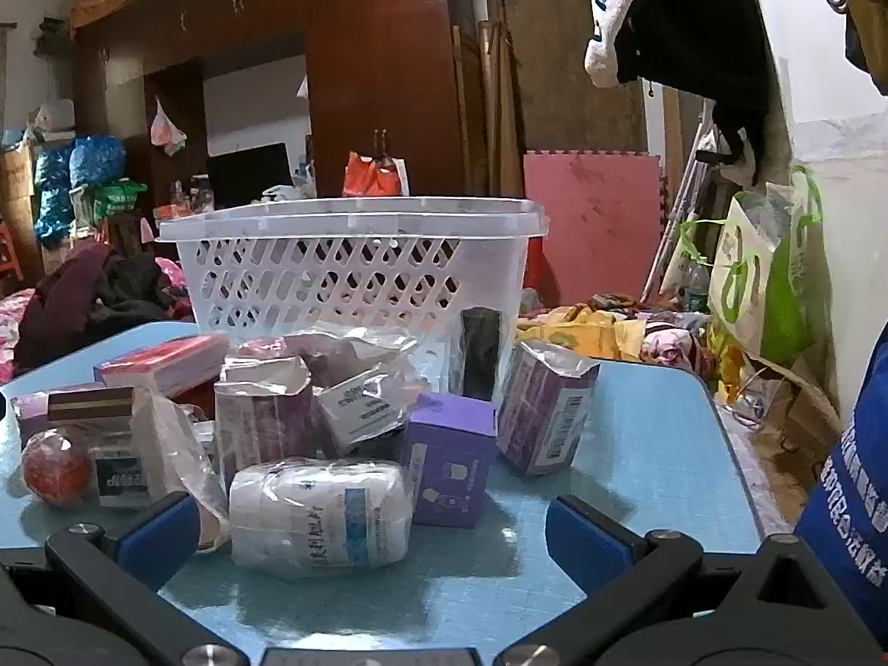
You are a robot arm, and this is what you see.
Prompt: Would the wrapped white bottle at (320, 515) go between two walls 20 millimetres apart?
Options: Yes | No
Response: No

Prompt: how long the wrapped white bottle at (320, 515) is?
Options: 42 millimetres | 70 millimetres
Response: 70 millimetres

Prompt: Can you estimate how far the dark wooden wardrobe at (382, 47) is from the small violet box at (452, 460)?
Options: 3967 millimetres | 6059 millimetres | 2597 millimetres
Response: 2597 millimetres

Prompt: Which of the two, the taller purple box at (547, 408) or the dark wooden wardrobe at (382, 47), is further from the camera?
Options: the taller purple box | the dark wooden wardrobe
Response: the dark wooden wardrobe

